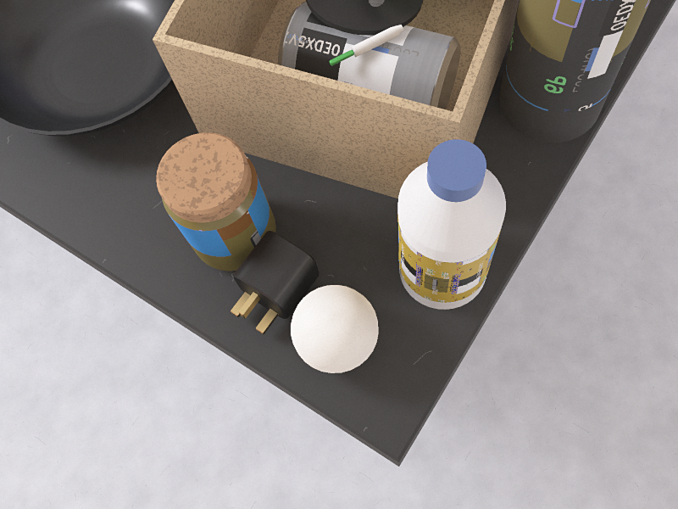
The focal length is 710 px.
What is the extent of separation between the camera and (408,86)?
19.37 inches

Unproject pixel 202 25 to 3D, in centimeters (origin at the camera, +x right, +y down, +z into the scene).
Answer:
(-9.4, -15.8, 49.2)

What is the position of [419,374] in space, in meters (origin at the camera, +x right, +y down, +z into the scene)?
(0.053, 0.080, 0.474)

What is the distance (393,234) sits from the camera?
1.688 feet

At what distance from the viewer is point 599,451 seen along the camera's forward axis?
3.617ft

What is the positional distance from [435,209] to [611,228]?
95.5 cm

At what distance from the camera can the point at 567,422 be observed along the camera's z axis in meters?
1.123

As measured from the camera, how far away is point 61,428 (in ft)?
3.899

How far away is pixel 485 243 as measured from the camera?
39.6cm

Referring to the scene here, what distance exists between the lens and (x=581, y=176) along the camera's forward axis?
1.282 m

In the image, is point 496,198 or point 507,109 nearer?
point 496,198

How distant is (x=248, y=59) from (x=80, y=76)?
0.220 m

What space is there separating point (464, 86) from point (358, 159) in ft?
0.334

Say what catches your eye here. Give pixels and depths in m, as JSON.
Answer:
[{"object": "jar", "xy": [214, 198], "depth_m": 0.429}, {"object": "ball", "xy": [334, 328], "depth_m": 0.433}, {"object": "plug", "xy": [274, 278], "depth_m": 0.465}]

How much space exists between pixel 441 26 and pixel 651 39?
16.7 centimetres

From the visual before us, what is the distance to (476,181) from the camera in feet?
1.186

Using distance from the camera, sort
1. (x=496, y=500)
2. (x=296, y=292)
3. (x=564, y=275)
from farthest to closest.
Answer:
(x=564, y=275) → (x=496, y=500) → (x=296, y=292)

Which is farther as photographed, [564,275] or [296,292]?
[564,275]
